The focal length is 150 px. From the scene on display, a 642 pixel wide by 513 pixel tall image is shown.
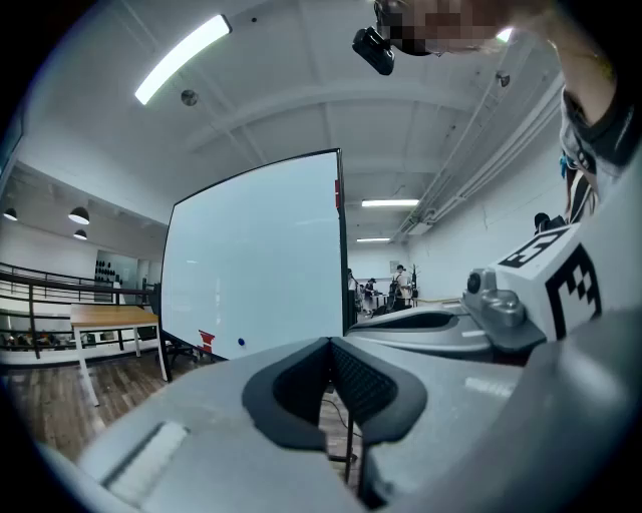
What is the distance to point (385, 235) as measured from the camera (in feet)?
19.71

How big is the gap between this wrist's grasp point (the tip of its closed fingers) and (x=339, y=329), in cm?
37.9

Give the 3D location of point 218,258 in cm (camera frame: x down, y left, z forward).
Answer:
(-0.6, 46.1, 58.9)

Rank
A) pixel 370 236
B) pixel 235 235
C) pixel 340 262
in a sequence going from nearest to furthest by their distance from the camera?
pixel 340 262 → pixel 235 235 → pixel 370 236

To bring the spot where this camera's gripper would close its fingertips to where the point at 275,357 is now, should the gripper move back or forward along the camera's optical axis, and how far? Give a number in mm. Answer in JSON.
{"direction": "back", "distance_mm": 36}

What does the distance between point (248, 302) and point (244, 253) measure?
0.19 metres

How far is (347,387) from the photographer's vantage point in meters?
0.08

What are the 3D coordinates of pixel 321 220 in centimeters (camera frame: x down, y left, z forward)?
(-13.0, 0.5, 50.1)

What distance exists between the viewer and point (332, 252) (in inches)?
18.89

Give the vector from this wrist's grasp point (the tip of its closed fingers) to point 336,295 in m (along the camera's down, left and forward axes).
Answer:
(0.058, -0.034, 0.353)

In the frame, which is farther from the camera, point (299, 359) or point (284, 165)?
point (284, 165)

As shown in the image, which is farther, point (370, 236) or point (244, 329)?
point (370, 236)

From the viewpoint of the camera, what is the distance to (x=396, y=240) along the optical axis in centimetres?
601.4

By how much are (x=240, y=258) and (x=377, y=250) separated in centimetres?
614.1

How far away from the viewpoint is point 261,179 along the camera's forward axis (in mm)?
583

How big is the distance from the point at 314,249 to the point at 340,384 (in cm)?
42.7

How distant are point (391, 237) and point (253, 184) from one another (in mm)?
6265

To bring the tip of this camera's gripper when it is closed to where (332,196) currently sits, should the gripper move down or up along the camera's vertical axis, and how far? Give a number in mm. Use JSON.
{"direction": "up", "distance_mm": 271}

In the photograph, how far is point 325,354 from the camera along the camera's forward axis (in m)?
0.10

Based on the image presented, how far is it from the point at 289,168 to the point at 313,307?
544 mm

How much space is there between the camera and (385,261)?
19.650 feet

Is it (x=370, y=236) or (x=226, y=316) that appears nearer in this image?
(x=226, y=316)

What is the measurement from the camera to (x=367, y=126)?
2520mm

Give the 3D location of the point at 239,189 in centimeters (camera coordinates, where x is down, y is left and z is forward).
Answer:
(-31.9, 38.4, 60.6)

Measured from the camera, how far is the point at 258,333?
0.51 m

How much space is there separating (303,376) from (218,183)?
0.91 m

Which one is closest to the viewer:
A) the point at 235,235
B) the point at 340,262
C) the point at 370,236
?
the point at 340,262
